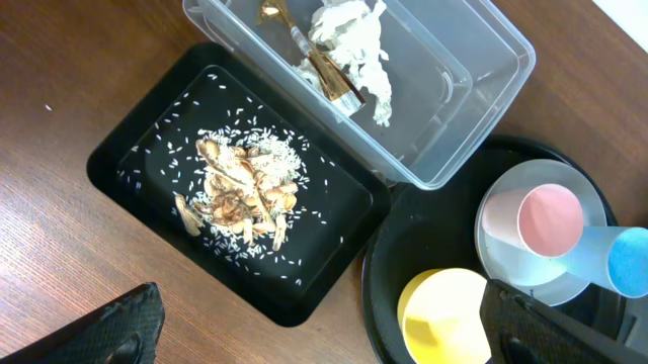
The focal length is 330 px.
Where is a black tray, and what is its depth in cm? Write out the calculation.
Position in the image: (210, 86)
Opposite edges: (140, 102), (346, 266)
Size in pixels = √((346 - 140)² + (266 - 102)²) = 263 px
Real size ≈ 28.0 cm
Depth = focal length × real size / size in pixels = 330 × 28.0 / 263 = 35.1 cm
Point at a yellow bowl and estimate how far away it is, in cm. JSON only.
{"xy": [439, 301], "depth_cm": 40.5}
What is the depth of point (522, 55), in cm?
32.4
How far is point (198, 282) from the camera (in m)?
0.362
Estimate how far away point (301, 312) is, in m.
0.363
